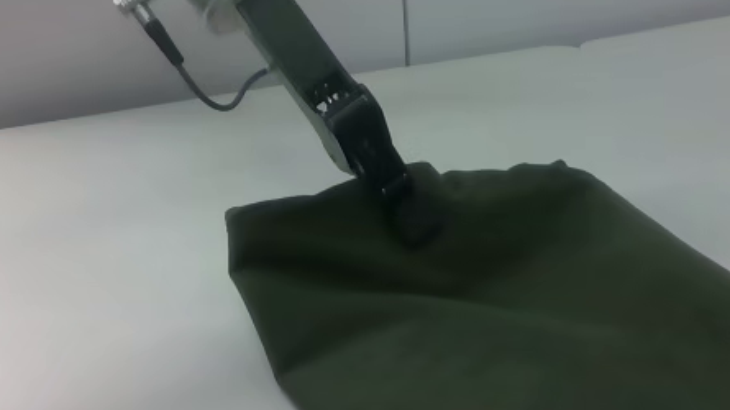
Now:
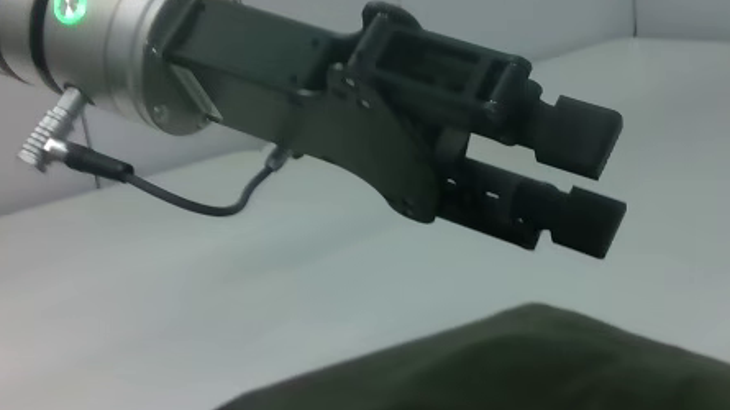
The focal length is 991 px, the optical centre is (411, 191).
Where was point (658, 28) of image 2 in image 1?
out of view
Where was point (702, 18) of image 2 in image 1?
out of view
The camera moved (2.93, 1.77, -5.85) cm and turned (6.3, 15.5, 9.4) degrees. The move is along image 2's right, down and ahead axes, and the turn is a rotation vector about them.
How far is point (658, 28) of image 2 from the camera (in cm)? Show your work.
Match in image 1: out of view, so can't triangulate
Depth by eye: about 135.3 cm
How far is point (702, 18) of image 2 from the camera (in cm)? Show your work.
Match in image 1: out of view, so can't triangulate
Depth by eye: about 129.0 cm
